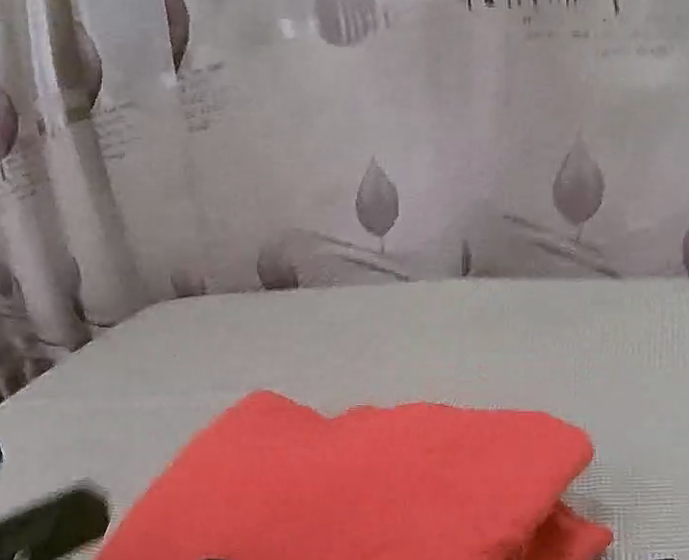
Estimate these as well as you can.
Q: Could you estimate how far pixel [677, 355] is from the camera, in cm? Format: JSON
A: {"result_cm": 39.3}
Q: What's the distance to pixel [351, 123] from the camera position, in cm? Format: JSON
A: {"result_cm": 66.2}
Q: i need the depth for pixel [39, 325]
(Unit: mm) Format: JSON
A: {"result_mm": 918}
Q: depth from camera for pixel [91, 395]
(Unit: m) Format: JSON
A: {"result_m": 0.564}
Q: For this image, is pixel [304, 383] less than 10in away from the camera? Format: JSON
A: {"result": false}
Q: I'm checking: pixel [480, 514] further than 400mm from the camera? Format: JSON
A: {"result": false}
